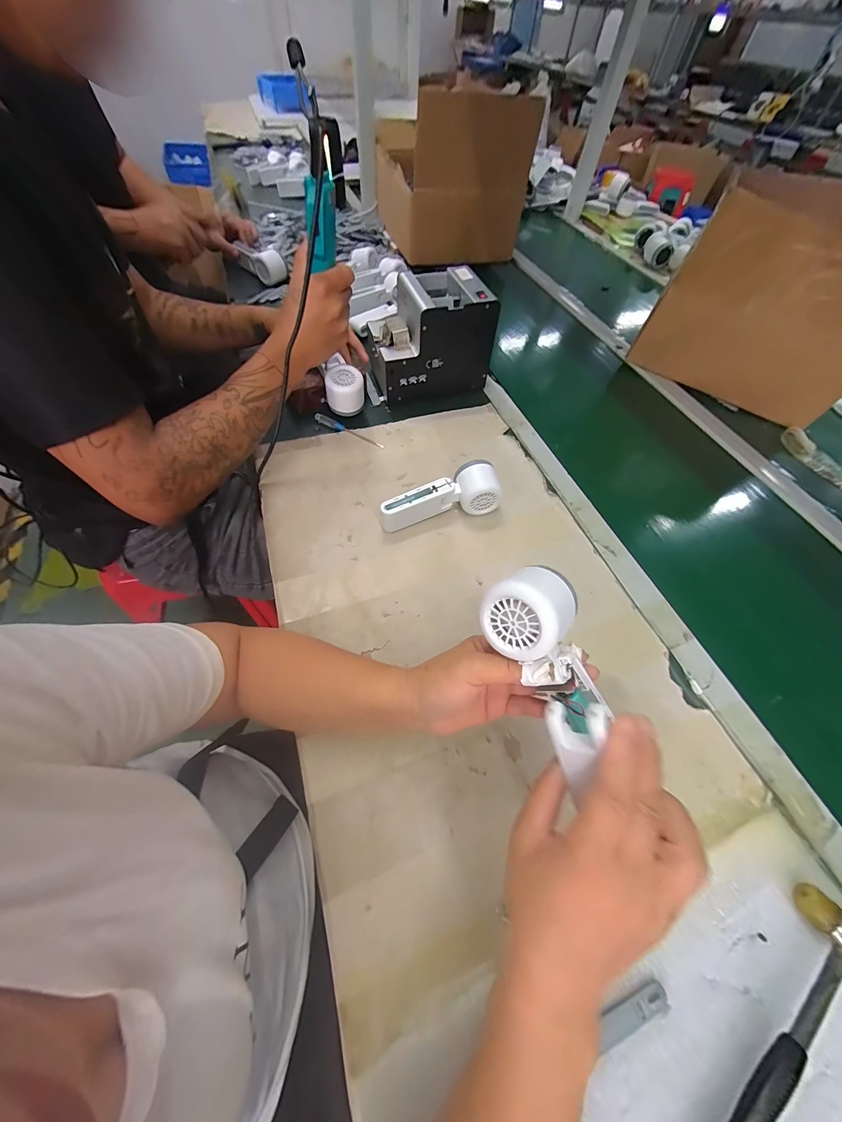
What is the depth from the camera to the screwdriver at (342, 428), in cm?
57.4
